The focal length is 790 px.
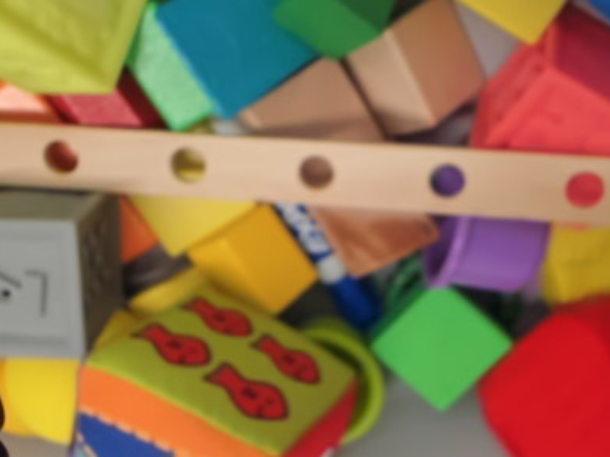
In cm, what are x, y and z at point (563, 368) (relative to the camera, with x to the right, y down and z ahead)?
(10.6, 5.7, 32.0)

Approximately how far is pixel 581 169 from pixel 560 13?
6.2cm

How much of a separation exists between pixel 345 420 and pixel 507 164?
0.121 m

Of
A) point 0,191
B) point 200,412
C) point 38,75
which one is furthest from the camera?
point 0,191

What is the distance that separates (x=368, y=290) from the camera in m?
0.361

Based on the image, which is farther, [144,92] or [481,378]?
[481,378]

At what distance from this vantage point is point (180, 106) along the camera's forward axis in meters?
0.300

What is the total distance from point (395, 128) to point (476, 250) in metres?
0.063

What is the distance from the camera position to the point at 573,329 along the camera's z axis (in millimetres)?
319

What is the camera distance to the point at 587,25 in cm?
29.7

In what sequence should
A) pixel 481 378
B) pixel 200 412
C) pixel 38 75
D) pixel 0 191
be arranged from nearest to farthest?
pixel 200 412
pixel 38 75
pixel 0 191
pixel 481 378

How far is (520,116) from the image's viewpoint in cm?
28.3

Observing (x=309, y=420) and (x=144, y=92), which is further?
(x=144, y=92)

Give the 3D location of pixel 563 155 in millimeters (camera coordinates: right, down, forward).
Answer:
(94, -27, 282)

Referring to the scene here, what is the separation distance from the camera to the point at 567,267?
1.060 ft

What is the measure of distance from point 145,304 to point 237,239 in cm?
5.7

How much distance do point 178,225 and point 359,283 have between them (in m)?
0.085

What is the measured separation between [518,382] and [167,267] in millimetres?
166

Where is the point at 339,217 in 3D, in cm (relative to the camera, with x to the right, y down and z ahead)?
(1.5, -0.5, 33.6)

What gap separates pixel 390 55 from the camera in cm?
31.1

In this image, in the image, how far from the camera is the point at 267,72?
0.985 ft

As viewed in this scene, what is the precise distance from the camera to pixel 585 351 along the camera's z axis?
0.313 metres

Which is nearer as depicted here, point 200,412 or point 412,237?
point 200,412
